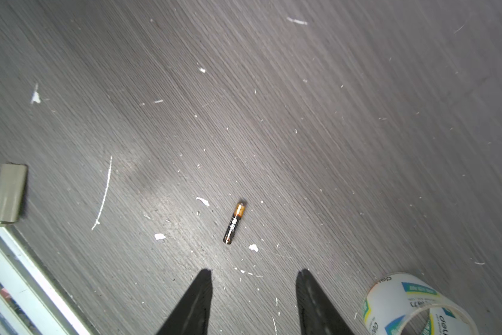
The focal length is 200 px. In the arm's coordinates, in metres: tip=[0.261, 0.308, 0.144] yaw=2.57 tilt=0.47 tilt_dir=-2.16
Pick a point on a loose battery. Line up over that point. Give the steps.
Loose battery: pixel (234, 223)
Spot straight below the gripper: (252, 211)
Gap right in the picture ≈ -0.020 m
Gap up in the picture ≈ -0.009 m
Picture right, in the arm's axes = (cos(yaw), sin(yaw)) = (cos(2.57), sin(2.57)) = (-0.841, 0.541)
Picture up, in the arm's axes = (-sin(yaw), cos(yaw)) = (-0.541, -0.841)
Move = gap right × picture right + gap up × picture up = -0.020 × (-0.841, 0.541) + (-0.009) × (-0.541, -0.841) = (0.022, -0.003) m
New position = tip + move = (0.261, 0.308) + (0.022, -0.003) = (0.283, 0.305) m
Distance to move = √(0.022² + (-0.003)²) = 0.022 m
Lined up before moving (within 0.02 m)? 0.022 ≥ 0.02, so no
